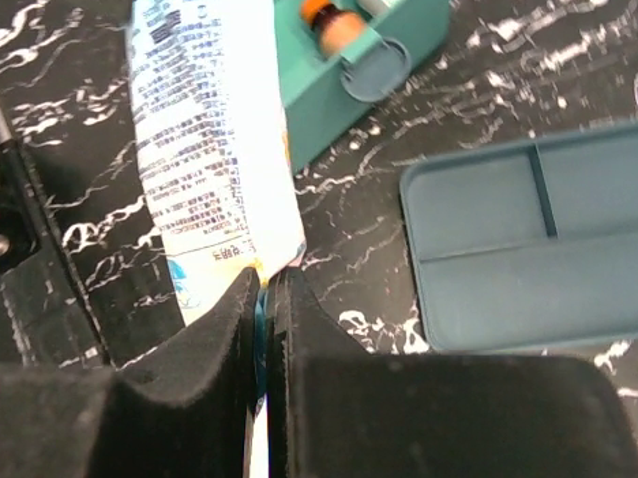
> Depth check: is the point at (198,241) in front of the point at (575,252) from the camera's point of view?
Yes.
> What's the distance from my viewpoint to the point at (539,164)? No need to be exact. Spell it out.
Forty-two centimetres.
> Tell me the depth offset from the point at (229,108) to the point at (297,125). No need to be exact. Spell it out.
Twenty-six centimetres.
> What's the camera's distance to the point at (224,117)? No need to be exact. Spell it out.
Thirteen centimetres.
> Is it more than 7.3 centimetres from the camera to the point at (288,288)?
Yes.
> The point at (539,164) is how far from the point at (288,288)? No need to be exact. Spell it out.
Thirty-five centimetres.
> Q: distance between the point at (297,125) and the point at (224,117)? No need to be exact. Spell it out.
Twenty-six centimetres.
